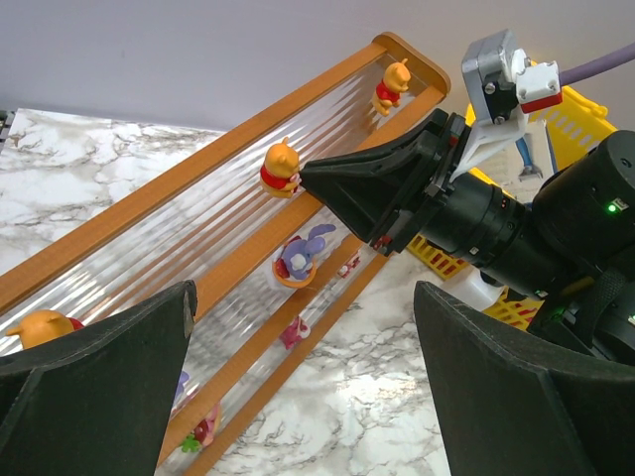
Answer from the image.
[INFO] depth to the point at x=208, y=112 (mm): 674
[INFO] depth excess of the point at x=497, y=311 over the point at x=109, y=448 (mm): 543
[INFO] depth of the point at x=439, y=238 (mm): 280
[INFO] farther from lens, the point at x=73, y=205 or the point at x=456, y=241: point at x=73, y=205
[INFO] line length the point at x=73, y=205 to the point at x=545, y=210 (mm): 605
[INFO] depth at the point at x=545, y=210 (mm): 241
